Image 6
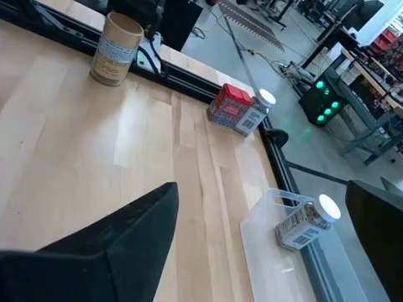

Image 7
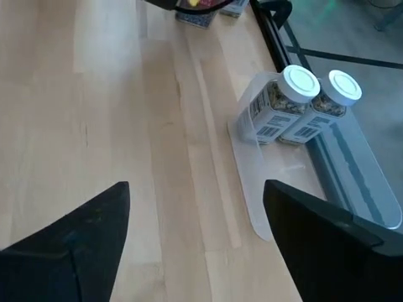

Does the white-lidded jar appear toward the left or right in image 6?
Right
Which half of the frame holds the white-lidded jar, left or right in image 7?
Right
